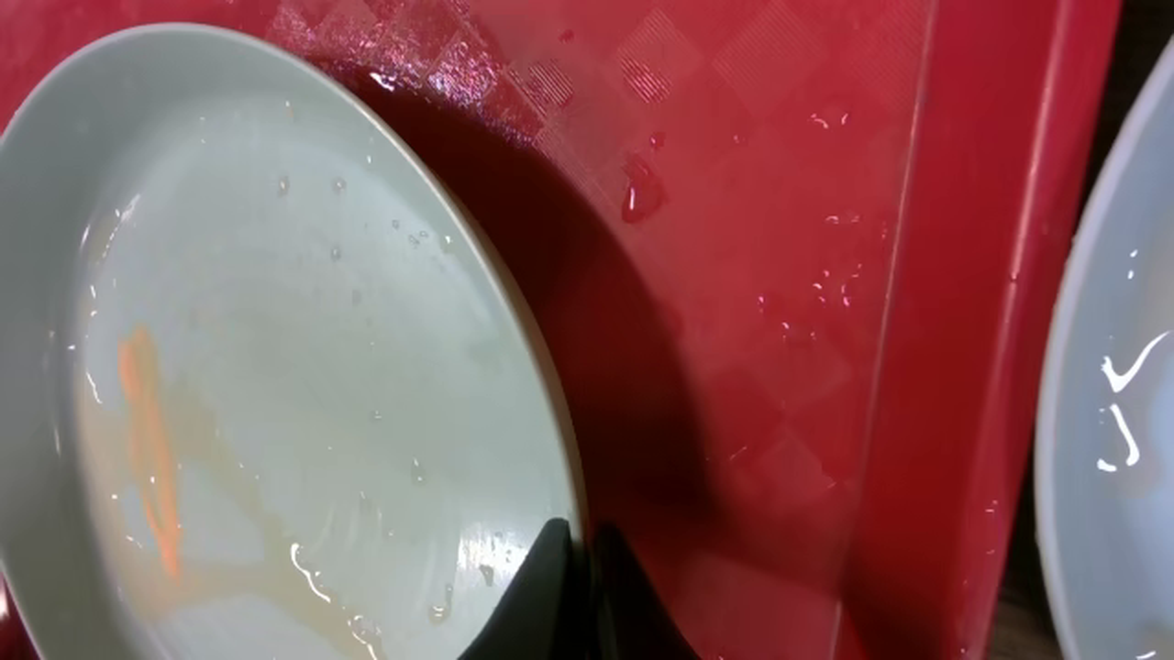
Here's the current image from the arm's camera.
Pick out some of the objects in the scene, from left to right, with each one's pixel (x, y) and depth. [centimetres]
- orange carrot piece: [149, 442], 15.3 cm
- red plastic tray: [789, 270], 9.0 cm

